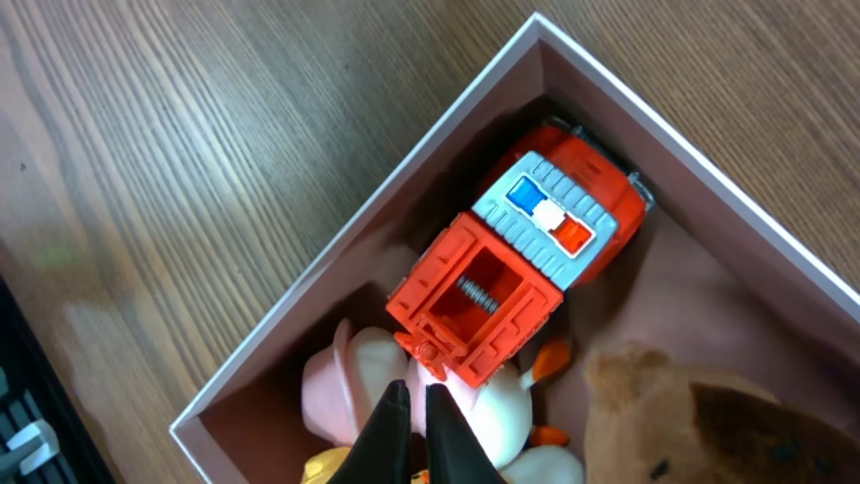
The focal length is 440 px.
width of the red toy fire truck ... 1.6in
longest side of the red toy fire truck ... 3.9in
